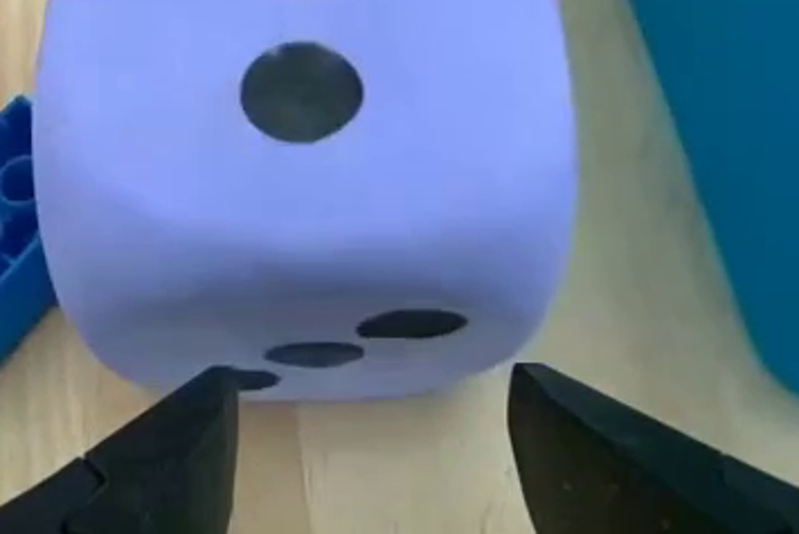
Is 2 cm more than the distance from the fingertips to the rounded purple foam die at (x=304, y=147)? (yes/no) No.
